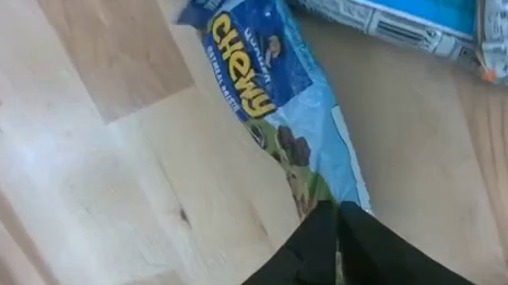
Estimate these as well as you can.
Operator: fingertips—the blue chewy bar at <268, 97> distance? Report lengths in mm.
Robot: 41 millimeters in a straight line.
